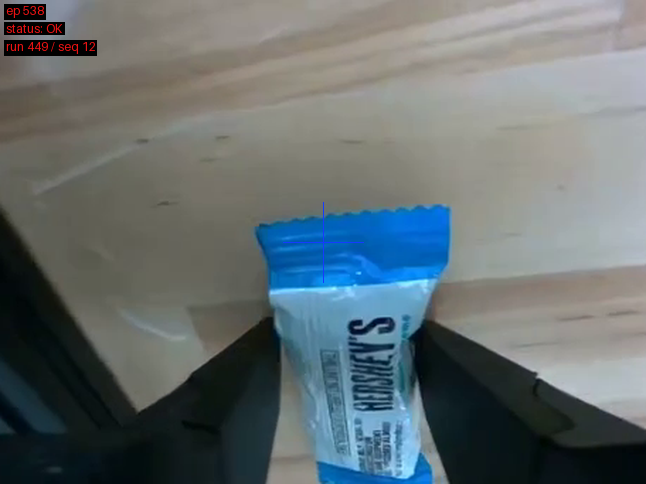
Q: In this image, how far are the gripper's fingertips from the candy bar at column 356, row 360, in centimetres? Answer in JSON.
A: {"result_cm": 1.2}
